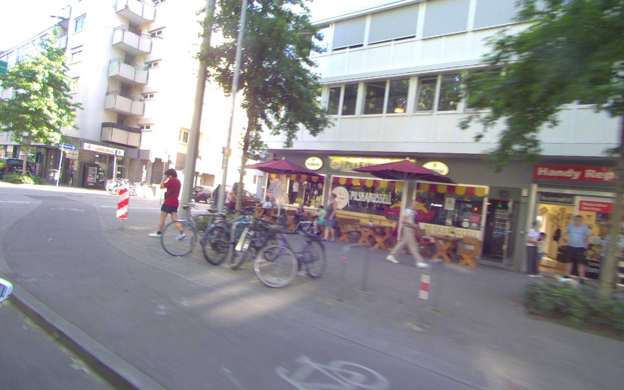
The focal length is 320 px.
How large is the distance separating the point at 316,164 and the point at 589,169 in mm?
9709

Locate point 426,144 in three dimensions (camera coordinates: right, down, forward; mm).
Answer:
(3957, -2002, 11259)

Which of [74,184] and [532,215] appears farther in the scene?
[74,184]

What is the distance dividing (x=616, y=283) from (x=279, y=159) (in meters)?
13.4

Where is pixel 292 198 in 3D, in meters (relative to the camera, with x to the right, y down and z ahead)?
(-1.18, -0.28, 18.45)

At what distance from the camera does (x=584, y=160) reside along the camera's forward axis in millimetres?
9422

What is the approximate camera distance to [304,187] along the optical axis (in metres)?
19.6

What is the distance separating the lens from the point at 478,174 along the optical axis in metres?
11.3

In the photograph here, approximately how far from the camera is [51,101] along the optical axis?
866 inches

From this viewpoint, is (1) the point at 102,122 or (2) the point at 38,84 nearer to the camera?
(2) the point at 38,84

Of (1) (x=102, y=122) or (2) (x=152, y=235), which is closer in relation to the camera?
(2) (x=152, y=235)

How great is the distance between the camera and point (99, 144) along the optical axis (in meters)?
26.1

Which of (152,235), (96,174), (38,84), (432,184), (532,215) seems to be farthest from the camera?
(96,174)

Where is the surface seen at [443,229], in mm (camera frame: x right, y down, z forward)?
(4792, 915, 11855)

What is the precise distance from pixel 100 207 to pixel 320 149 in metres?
9.58

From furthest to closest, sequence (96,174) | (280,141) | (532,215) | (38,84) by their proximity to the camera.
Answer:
(96,174) > (38,84) > (280,141) > (532,215)

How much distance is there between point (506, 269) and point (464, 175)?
10.9 feet

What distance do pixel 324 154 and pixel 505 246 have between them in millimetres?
8105

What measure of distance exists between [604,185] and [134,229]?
1336 cm

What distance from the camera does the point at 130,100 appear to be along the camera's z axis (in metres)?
27.8

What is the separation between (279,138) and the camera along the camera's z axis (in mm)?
15055

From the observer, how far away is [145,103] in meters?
28.3

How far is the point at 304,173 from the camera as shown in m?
15.0
